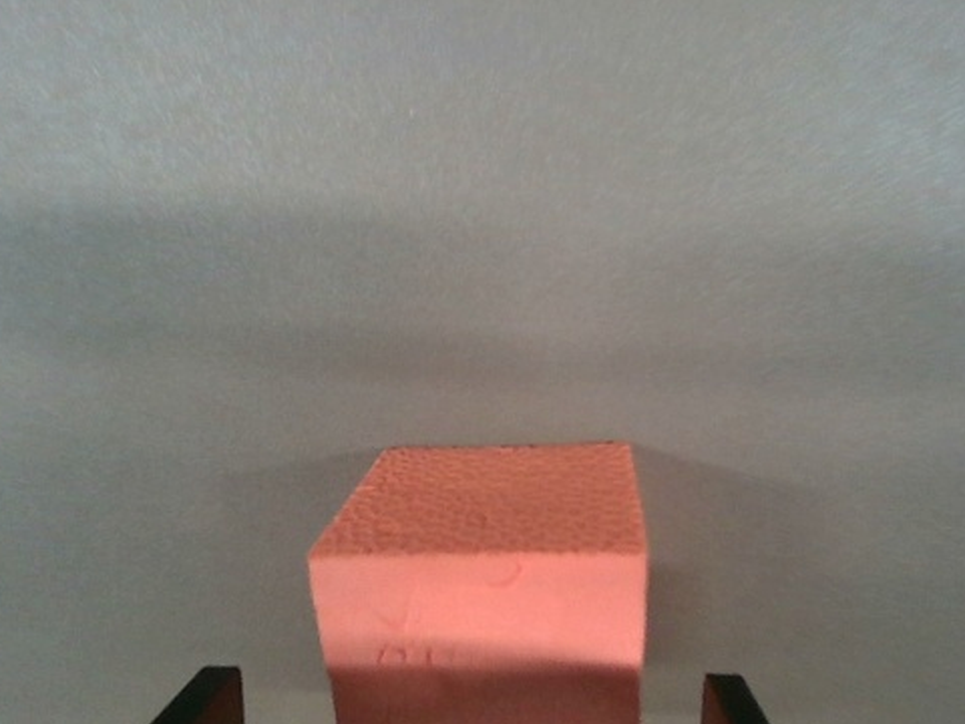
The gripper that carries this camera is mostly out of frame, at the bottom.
| tool-frame planar gripper move to the orange block at 479,574 | 0.1 in to the right / 1.6 in up |
